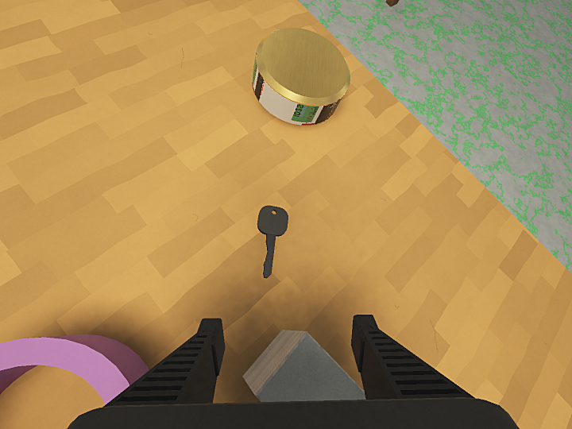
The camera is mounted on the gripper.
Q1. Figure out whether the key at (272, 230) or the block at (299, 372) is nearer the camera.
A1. block

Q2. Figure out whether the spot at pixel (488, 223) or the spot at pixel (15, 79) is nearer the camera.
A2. spot at pixel (15, 79)

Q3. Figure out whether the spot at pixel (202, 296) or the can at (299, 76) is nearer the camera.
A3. spot at pixel (202, 296)

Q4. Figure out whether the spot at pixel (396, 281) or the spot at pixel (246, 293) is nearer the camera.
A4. spot at pixel (246, 293)

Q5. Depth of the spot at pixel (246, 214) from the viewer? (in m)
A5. 0.223

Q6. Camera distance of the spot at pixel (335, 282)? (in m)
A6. 0.221

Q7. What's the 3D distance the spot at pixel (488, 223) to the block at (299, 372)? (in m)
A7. 0.243

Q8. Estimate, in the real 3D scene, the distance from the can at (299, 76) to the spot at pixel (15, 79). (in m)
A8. 0.214

